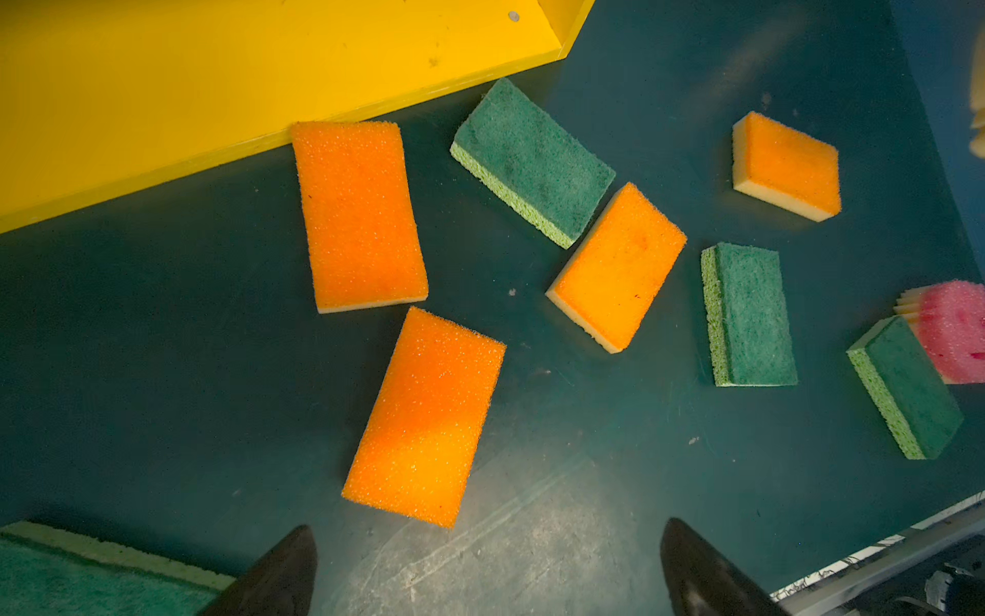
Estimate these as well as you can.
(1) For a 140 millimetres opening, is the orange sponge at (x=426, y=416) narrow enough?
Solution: yes
